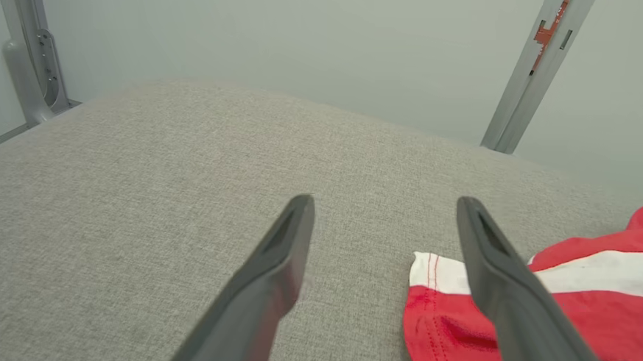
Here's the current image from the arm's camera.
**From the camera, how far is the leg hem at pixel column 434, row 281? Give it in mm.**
Maybe 213 mm.

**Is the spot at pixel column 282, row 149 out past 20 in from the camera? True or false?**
false

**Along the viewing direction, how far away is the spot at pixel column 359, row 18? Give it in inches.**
It's 26 in away.

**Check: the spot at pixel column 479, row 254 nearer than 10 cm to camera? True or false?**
true

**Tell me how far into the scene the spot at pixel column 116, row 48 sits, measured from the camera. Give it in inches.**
33 in from the camera.

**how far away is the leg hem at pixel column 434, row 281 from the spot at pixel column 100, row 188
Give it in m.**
~0.24 m

